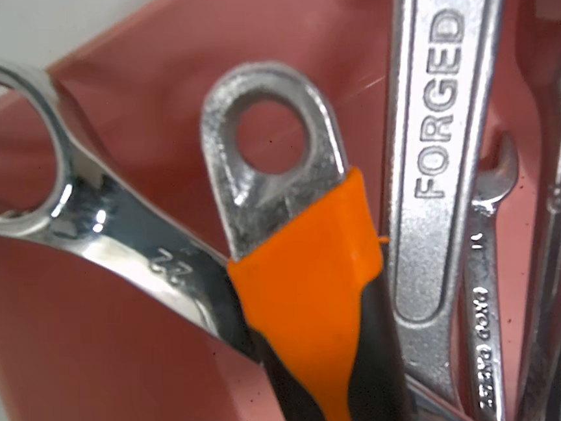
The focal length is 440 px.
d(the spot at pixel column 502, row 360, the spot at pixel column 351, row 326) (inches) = 4.1
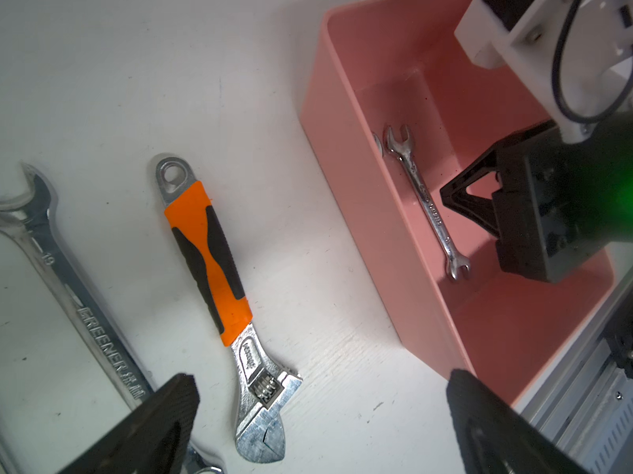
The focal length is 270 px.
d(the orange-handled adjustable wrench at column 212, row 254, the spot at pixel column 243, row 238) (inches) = 1.0
